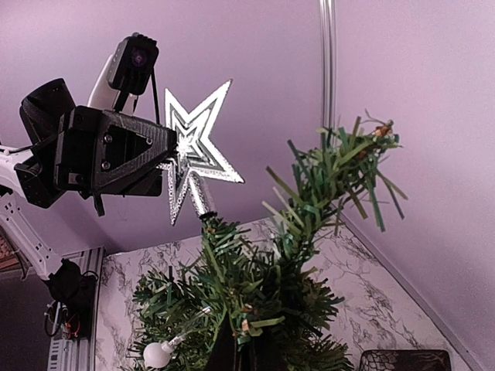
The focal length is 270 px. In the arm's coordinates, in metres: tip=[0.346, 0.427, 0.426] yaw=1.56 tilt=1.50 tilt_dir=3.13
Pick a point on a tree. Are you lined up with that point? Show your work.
Tree: at (255, 297)
Going straight down, the gripper lands at: (243, 318)
Error right in the image ~ 0.005 m
Error up in the image ~ -0.001 m
Image right, in the arm's axes = (cos(yaw), sin(yaw)) = (cos(1.56), sin(1.56)) = (0.011, 1.000)
Image up, in the arm's axes = (-sin(yaw), cos(yaw)) = (-1.000, 0.011)
Move = error right * image right + error up * image up = 0.005 * (0.011, 1.000) + (-0.001) * (-1.000, 0.011) = (0.001, 0.005) m
Goal = tip + move = (0.346, 0.427) + (0.001, 0.005) = (0.347, 0.432) m
Length of the move = sqrt(0.001**2 + 0.005**2) = 0.005 m
Lined up (within 0.02 m)? 0.005 < 0.02, so yes
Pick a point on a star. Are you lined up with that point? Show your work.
Star: at (195, 148)
Going straight down, the gripper lands at: (243, 318)
Error right in the image ~ -0.025 m
Error up in the image ~ 0.087 m
Image right, in the arm's axes = (cos(yaw), sin(yaw)) = (cos(1.56), sin(1.56)) = (0.011, 1.000)
Image up, in the arm's axes = (-sin(yaw), cos(yaw)) = (-1.000, 0.011)
Move = error right * image right + error up * image up = -0.025 * (0.011, 1.000) + 0.087 * (-1.000, 0.011) = (-0.087, -0.024) m
Goal = tip + move = (0.346, 0.427) + (-0.087, -0.024) = (0.259, 0.403) m
Length of the move = sqrt((-0.087)**2 + (-0.024)**2) = 0.090 m
Lined up (within 0.02 m)? 0.090 >= 0.02, so no
